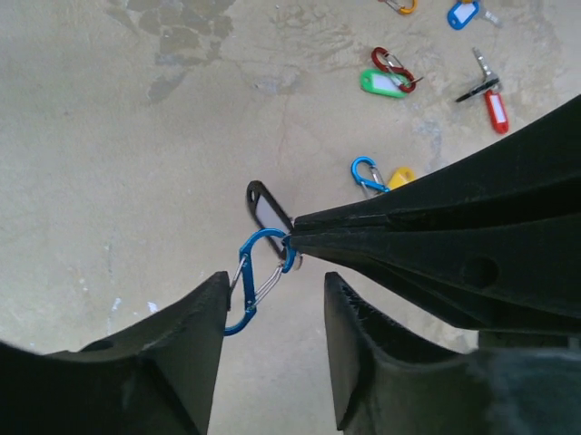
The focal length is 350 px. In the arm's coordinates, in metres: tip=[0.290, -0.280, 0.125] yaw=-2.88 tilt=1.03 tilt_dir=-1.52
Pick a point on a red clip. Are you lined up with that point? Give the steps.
Red clip: pixel (379, 53)
Going straight down, the gripper lands at: (230, 279)
Error right in the image ≈ 0.125 m
Error up in the image ≈ 0.201 m
Image right, in the arm's axes = (cos(yaw), sin(yaw)) = (cos(-2.88), sin(-2.88)) = (-0.966, -0.259)
Image up, in the arm's axes = (-sin(yaw), cos(yaw)) = (0.259, -0.966)
Move = error right × image right + error up × image up = 0.125 × (-0.966, -0.259) + 0.201 × (0.259, -0.966) = (-0.069, -0.227) m
New position = tip + move = (0.290, -0.280) + (-0.069, -0.227) = (0.221, -0.507) m
Distance to move = √((-0.069)² + (-0.227)²) = 0.237 m
Lined up (within 0.02 m)? 0.237 ≥ 0.02, so no
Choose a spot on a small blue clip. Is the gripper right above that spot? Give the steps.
Small blue clip: pixel (376, 185)
Going straight down, the gripper lands at: (230, 279)
Error right in the image ≈ 0.117 m
Error up in the image ≈ 0.077 m
Image right, in the arm's axes = (cos(yaw), sin(yaw)) = (cos(-2.88), sin(-2.88)) = (-0.966, -0.259)
Image up, in the arm's axes = (-sin(yaw), cos(yaw)) = (0.259, -0.966)
Move = error right × image right + error up × image up = 0.117 × (-0.966, -0.259) + 0.077 × (0.259, -0.966) = (-0.093, -0.105) m
New position = tip + move = (0.290, -0.280) + (-0.093, -0.105) = (0.197, -0.385) m
Distance to move = √((-0.093)² + (-0.105)²) = 0.140 m
Lined up (within 0.02 m)? 0.140 ≥ 0.02, so no
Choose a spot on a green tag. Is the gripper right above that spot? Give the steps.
Green tag: pixel (376, 82)
Going straight down, the gripper lands at: (230, 279)
Error right in the image ≈ 0.120 m
Error up in the image ≈ 0.172 m
Image right, in the arm's axes = (cos(yaw), sin(yaw)) = (cos(-2.88), sin(-2.88)) = (-0.966, -0.259)
Image up, in the arm's axes = (-sin(yaw), cos(yaw)) = (0.259, -0.966)
Move = error right × image right + error up × image up = 0.120 × (-0.966, -0.259) + 0.172 × (0.259, -0.966) = (-0.071, -0.197) m
New position = tip + move = (0.290, -0.280) + (-0.071, -0.197) = (0.219, -0.477) m
Distance to move = √((-0.071)² + (-0.197)²) = 0.209 m
Lined up (within 0.02 m)? 0.209 ≥ 0.02, so no
